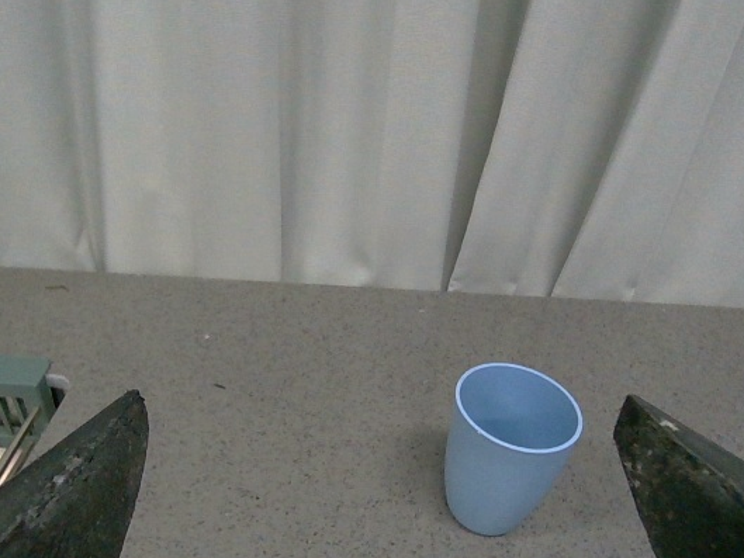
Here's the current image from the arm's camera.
From the tips of the fingers, how far forward along the approach axis is the blue cup? Report lengths in cm.
22.7 centimetres

how far left-right is the blue cup relative to the hand
Report lengths in cm.
12.8 centimetres right

Vertically, in the gripper's view, how far is the blue cup from the jaws' center line? Report lengths in cm.
21.4 centimetres down

